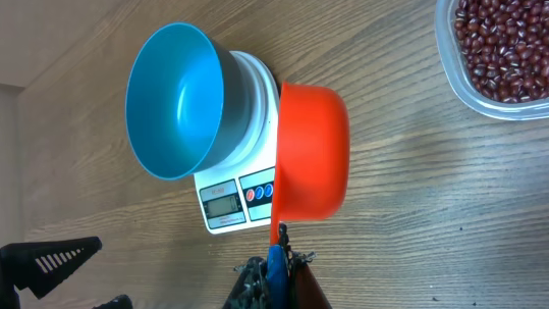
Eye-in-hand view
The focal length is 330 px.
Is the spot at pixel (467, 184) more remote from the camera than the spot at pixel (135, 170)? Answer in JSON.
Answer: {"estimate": false}
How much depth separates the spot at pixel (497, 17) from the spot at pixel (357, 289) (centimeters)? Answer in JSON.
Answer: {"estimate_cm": 10.7}
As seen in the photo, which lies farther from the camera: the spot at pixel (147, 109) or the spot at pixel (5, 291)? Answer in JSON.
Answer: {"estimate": "spot at pixel (147, 109)"}
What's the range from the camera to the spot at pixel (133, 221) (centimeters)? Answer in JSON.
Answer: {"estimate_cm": 57.3}
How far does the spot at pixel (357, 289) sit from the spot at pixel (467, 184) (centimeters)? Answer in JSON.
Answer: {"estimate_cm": 14.9}
